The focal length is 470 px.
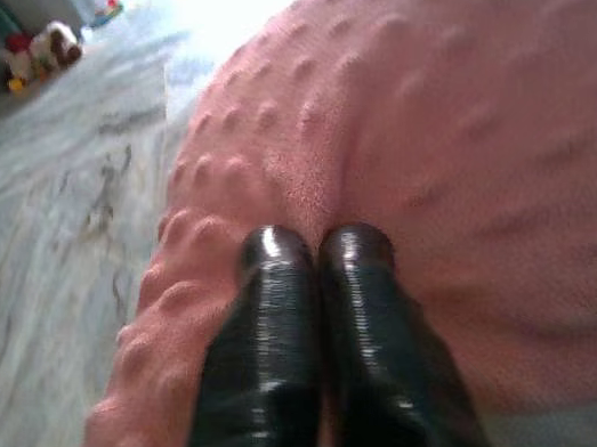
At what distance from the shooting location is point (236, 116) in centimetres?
14.8

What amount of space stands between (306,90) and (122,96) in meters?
1.148

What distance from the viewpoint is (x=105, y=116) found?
1100 millimetres

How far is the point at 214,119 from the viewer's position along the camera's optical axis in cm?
15.9

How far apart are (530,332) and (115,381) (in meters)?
0.095

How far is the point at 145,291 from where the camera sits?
0.444 feet

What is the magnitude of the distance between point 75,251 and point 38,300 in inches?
3.98

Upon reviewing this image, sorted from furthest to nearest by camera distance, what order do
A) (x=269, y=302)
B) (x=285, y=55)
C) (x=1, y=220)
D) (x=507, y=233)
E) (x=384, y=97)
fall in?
(x=1, y=220) > (x=285, y=55) > (x=384, y=97) > (x=507, y=233) > (x=269, y=302)

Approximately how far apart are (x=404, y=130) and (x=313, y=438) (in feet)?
0.247

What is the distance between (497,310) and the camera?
0.089 metres

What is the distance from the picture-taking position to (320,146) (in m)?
0.114

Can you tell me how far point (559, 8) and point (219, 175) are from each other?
9.7 cm

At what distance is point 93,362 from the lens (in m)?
0.624

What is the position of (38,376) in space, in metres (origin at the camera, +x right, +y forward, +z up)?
(-0.369, 0.638, -0.218)

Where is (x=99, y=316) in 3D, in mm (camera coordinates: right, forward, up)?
(-296, 677, -139)

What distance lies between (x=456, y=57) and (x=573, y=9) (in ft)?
0.094

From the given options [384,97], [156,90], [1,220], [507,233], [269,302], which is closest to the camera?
[269,302]

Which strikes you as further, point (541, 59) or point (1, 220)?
point (1, 220)

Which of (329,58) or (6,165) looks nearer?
(329,58)

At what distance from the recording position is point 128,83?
3.895ft

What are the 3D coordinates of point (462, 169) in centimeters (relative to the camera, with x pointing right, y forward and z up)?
(3.6, 10.4, 1.2)

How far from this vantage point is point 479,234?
0.096 m

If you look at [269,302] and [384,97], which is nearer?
[269,302]
